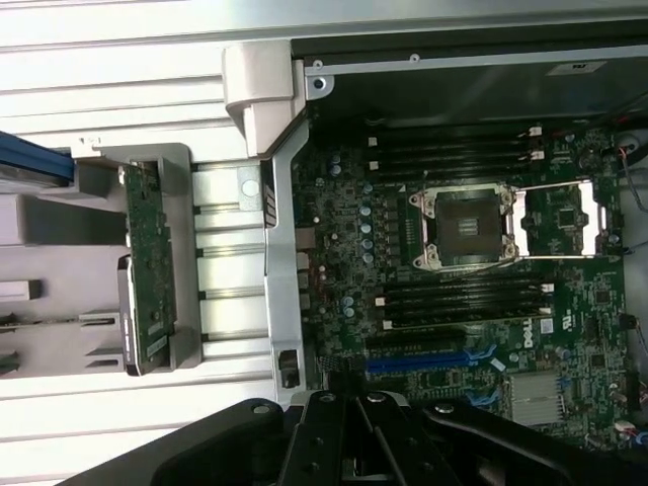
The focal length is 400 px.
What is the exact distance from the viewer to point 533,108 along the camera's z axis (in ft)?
1.07

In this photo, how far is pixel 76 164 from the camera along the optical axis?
12.63 inches

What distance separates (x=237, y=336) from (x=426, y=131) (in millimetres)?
254

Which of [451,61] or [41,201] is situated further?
[41,201]

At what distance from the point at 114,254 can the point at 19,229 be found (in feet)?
0.47

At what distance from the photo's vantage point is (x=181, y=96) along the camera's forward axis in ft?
1.20

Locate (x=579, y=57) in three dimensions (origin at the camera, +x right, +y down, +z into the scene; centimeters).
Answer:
(13.4, -9.9, 20.5)

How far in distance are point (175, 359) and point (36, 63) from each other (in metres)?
0.30

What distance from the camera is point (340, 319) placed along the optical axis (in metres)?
0.35

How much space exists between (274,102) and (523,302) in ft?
0.92

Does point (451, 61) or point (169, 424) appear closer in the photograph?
point (451, 61)

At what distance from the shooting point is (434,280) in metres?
0.35

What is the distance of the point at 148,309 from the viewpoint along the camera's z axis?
0.30 m

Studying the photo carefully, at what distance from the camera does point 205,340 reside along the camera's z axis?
0.37 meters

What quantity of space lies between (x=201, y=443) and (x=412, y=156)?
31.0cm

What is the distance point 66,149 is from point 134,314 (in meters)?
0.15

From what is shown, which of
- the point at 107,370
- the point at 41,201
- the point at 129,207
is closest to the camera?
the point at 41,201

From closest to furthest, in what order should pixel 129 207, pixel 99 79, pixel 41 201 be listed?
1. pixel 41 201
2. pixel 129 207
3. pixel 99 79

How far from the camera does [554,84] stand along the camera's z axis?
0.27 m

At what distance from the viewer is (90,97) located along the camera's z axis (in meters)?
0.37

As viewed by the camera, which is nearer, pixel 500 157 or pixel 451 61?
pixel 451 61

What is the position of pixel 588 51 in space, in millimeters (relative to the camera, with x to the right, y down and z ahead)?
(139, -103, 205)

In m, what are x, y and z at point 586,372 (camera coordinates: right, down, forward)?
(0.242, 0.114, 0.361)
